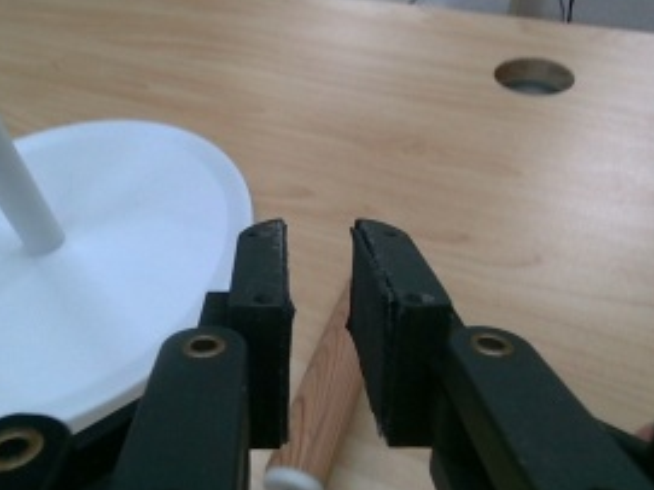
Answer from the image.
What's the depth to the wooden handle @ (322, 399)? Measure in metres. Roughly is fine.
0.17
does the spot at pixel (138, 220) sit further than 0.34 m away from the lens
No
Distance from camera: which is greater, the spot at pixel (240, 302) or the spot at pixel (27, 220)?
spot at pixel (27, 220)
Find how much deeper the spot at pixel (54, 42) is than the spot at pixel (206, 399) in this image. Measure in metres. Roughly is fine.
0.38
